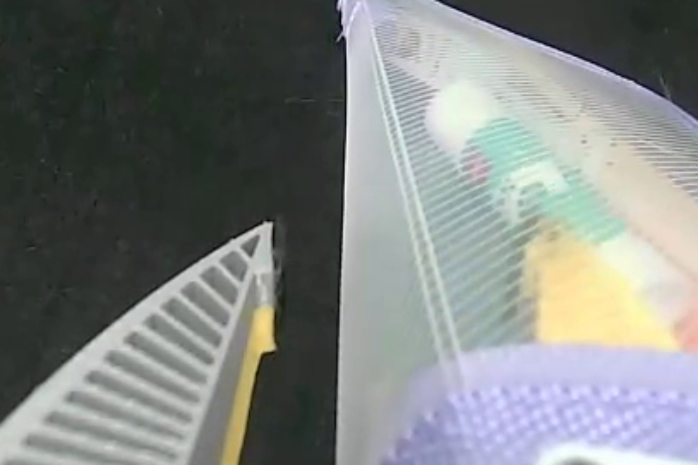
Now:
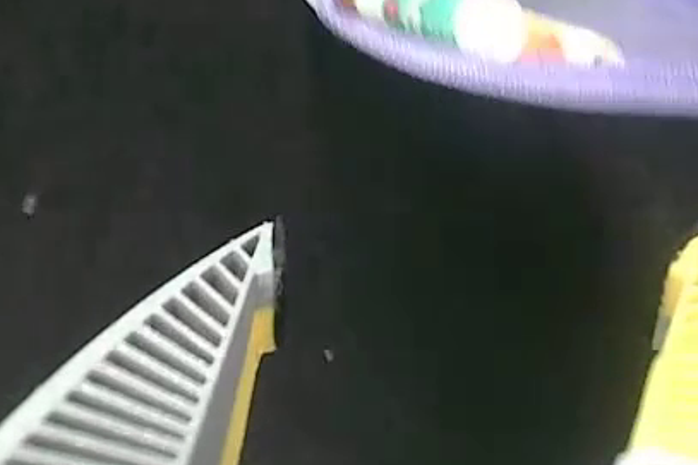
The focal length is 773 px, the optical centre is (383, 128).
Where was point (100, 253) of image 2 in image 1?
[33, 284]
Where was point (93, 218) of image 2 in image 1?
[26, 235]
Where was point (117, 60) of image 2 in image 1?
[71, 3]
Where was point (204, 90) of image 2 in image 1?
[191, 65]
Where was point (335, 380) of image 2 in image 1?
out of view
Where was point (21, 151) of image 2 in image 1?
out of view
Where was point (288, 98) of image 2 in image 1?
[306, 92]
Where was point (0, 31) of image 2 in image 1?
out of view
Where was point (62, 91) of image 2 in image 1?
out of view
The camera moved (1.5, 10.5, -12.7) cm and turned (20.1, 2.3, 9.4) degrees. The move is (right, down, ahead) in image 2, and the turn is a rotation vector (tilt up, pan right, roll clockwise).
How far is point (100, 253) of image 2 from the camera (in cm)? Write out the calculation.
In image 1: (33, 284)
Lens distortion: small
Without the rotation = (33, 284) rotated by (-20.1, -2.3, -9.4) degrees = (-7, 682)
Disparity in y = 682 − 253 = 429 px
Pixels from centre = 682 − 128 = 554 px
Depth = (focal length × move down − pixels from centre × move ahead) / disparity = (773 × 10.5 − 554 × (-12.7)) / 429 = (8116.5 − (-7035.8)) / 429 = 15152.3 / 429 = 35.3 cm
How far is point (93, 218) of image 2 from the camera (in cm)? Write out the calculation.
In image 1: (26, 235)
Lens distortion: small
Without the rotation = (26, 235) rotated by (-20.1, -2.3, -9.4) degrees = (-15, 617)
Disparity in y = 617 − 218 = 399 px
Pixels from centre = 617 − 128 = 489 px
Depth = (focal length × move down − pixels from centre × move ahead) / disparity = (773 × 10.5 − 489 × (-12.7)) / 399 = (8116.5 − (-6210.3)) / 399 = 14326.8 / 399 = 35.9 cm
